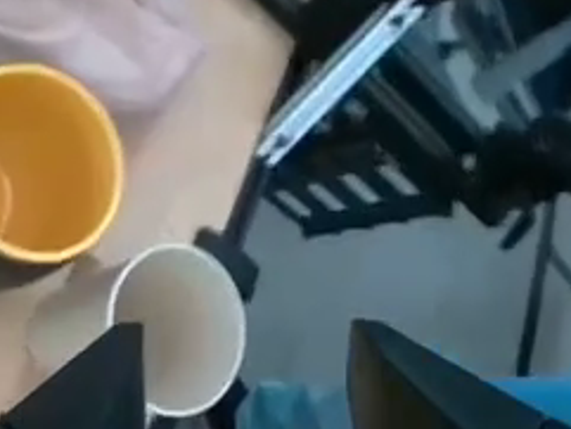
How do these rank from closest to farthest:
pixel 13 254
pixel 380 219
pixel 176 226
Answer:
pixel 13 254, pixel 176 226, pixel 380 219

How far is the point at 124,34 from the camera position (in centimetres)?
41.3

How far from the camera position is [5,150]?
15.32 inches

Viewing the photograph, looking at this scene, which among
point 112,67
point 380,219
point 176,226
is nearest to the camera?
point 112,67

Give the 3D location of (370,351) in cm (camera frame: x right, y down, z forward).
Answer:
(1.0, 1.7, 9.8)

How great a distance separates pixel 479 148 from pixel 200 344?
1.431 ft

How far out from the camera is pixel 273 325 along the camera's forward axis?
168.9 cm

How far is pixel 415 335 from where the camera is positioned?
204.5 cm

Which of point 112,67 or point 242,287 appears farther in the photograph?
point 242,287

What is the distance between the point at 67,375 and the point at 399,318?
1965 mm

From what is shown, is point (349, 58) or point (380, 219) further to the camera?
point (380, 219)

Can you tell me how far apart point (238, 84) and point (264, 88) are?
0.026m

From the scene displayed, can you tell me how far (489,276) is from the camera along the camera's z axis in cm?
235.2

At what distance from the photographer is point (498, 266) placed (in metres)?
2.392

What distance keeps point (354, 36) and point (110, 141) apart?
280 millimetres

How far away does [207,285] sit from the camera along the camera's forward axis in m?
0.394

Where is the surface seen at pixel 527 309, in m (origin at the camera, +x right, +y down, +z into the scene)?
(0.732, 0.294, 2.469)

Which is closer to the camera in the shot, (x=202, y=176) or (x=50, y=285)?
(x=50, y=285)

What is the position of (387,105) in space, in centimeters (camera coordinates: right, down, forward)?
(8.4, -9.2, 66.9)

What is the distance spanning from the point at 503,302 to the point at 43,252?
2205 millimetres

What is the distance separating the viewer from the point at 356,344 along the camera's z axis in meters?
0.104

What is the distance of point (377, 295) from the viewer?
1.965 metres

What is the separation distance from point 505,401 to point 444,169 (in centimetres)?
64.6
